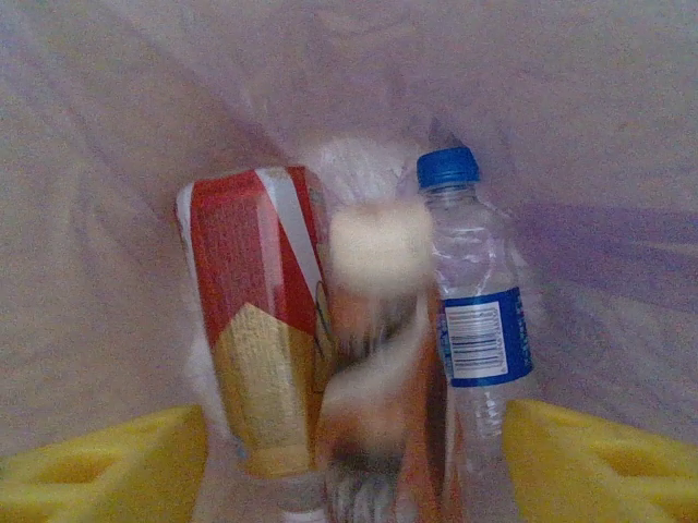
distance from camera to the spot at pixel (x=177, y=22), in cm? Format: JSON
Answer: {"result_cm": 10.5}
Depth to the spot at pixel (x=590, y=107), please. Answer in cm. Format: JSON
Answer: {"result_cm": 11.9}
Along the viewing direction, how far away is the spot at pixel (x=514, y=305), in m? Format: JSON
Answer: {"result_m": 0.197}
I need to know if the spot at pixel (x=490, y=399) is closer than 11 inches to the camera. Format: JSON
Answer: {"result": true}
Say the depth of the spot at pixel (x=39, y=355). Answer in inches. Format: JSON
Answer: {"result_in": 6.0}
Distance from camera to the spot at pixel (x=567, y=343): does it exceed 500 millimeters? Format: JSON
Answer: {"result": false}
